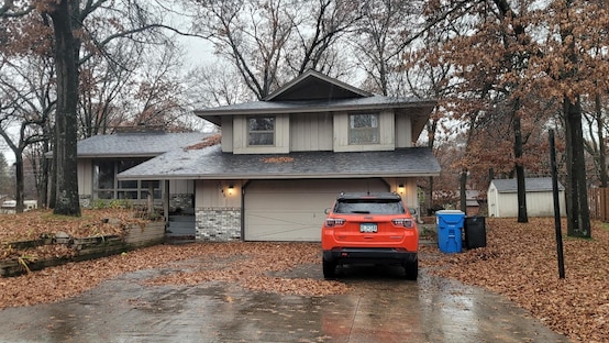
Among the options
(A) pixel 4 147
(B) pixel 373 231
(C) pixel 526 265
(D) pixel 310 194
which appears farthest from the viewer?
(A) pixel 4 147

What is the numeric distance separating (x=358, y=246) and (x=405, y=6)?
28.4 feet

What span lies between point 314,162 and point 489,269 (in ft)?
23.7

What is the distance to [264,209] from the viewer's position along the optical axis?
1546 cm

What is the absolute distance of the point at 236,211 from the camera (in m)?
15.5

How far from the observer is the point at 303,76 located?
17.1 meters

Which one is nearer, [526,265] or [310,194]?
[526,265]

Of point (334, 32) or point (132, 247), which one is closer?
point (132, 247)

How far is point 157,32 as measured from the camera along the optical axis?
16585 millimetres

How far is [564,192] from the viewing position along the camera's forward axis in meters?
28.2

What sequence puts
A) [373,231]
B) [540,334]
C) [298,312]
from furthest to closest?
[373,231] → [298,312] → [540,334]

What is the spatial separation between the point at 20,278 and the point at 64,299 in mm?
2152

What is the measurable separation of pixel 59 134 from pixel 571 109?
1651cm

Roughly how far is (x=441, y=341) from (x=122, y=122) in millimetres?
36908

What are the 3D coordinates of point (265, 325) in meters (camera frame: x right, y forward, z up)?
(-0.48, 5.21, -1.89)

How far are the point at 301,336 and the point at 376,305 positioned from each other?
190 cm

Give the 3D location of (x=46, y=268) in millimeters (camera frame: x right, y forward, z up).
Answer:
(-5556, 9067, -2097)

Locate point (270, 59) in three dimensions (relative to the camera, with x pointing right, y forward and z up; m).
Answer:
(-2.30, 29.29, 7.61)

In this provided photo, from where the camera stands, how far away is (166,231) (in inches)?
624

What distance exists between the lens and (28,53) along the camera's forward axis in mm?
21241

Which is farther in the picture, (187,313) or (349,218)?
(349,218)

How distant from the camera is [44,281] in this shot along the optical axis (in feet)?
25.9

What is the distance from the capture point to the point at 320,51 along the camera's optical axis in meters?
27.4
